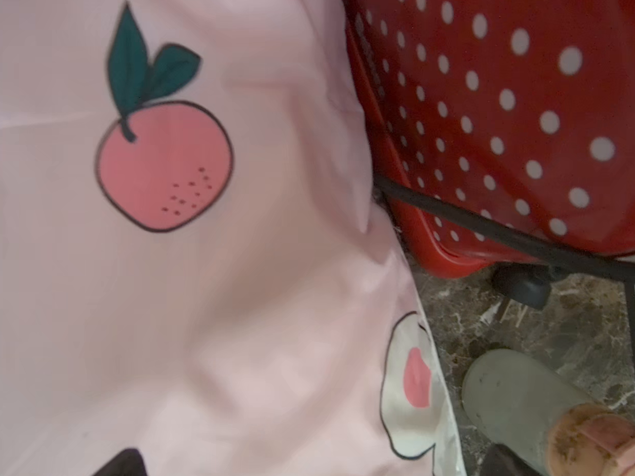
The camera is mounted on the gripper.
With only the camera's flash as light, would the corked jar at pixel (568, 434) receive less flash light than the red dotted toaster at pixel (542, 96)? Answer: yes
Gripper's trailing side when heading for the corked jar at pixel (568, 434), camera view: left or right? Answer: left
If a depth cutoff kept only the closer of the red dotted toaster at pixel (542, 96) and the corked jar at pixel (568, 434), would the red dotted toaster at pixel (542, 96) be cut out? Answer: no
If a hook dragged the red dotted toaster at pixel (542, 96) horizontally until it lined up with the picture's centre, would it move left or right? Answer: left
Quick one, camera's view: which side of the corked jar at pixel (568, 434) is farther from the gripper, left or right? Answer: right
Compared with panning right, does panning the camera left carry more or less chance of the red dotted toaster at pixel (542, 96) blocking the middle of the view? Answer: less
